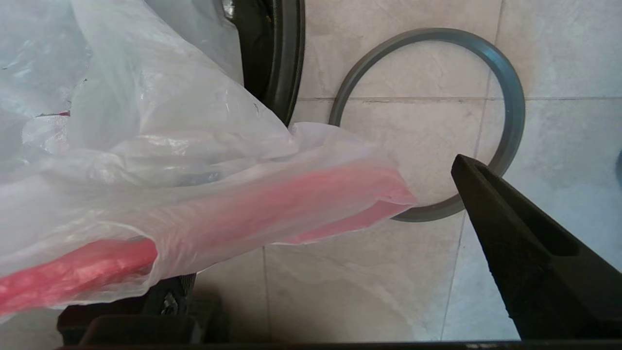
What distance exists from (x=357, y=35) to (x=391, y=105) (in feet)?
0.310

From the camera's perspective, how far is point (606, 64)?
38.4 cm

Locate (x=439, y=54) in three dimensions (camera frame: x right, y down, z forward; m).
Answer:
(0.154, -0.147, 0.376)

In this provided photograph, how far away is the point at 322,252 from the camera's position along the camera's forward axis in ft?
1.556

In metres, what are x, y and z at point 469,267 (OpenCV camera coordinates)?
(0.252, 0.145, 0.497)

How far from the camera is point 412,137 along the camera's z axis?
41.4 centimetres

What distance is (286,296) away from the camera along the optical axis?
0.499m

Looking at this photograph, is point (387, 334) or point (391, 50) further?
point (387, 334)

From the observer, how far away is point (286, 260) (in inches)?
18.73

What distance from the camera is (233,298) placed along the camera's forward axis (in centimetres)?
49.6

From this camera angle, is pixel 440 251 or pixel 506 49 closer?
pixel 506 49

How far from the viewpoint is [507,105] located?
402 millimetres

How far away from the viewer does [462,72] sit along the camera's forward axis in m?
0.386

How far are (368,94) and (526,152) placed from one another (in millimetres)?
239

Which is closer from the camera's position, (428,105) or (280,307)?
(428,105)

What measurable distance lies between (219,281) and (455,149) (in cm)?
39.6

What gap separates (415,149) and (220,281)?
35.0cm
